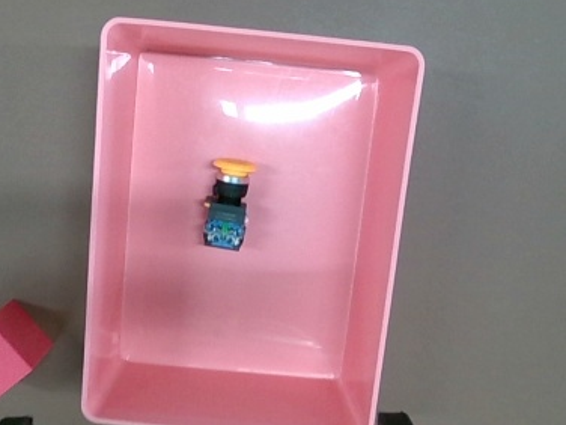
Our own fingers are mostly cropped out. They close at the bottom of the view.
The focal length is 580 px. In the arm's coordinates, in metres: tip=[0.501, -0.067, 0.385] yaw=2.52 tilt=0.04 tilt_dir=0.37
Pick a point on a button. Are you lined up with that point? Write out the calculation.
Button: pixel (229, 201)
Spot straight below the gripper: (236, 220)
Gap right in the picture ≈ -0.006 m
Gap up in the picture ≈ 0.017 m
Picture right, in the arm's axes = (cos(yaw), sin(yaw)) = (cos(2.52), sin(2.52)) = (-0.813, 0.582)
Picture up, in the arm's axes = (-sin(yaw), cos(yaw)) = (-0.582, -0.813)
Move = gap right × picture right + gap up × picture up = -0.006 × (-0.813, 0.582) + 0.017 × (-0.582, -0.813) = (-0.005, -0.017) m
New position = tip + move = (0.501, -0.067) + (-0.005, -0.017) = (0.496, -0.084) m
Length of the move = √((-0.005)² + (-0.017)²) = 0.018 m
Lined up (within 0.02 m)? 0.018 < 0.02, so yes
